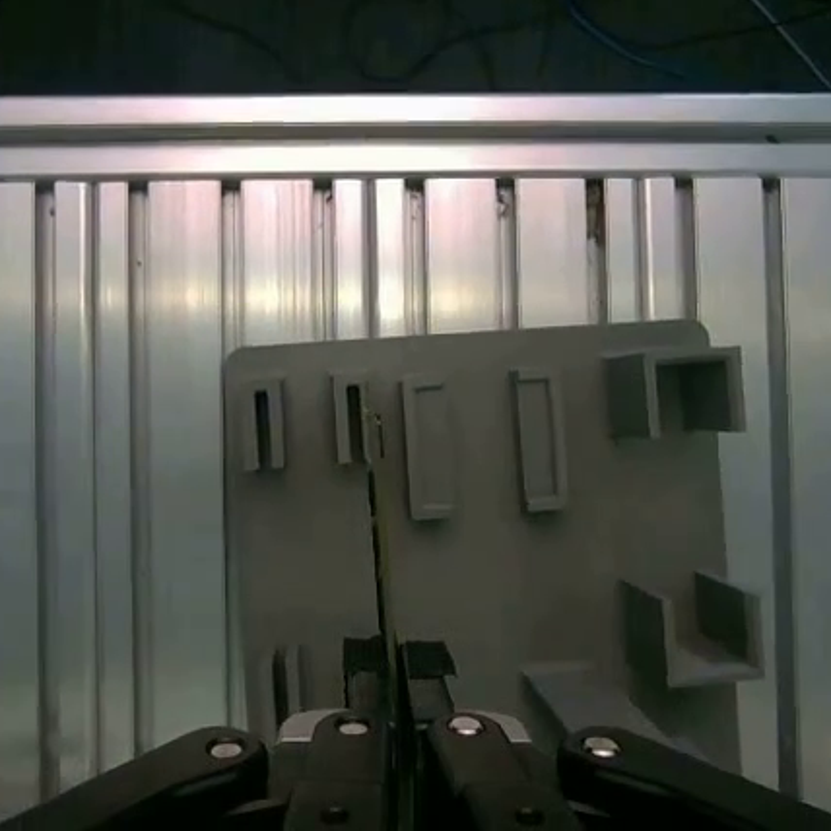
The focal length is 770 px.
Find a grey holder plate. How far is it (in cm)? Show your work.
Location: (550, 476)
Edges: (230, 570), (722, 541)
Span in the image = sqrt((722 - 230)**2 + (570 - 541)**2) = 493 px
Real span ~ 20.8 cm
Depth = focal length * real span / span in the image = 770 * 20.8 / 493 = 32.5 cm
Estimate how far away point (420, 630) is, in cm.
31.7
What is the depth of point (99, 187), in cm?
33.0
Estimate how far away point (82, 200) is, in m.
0.330
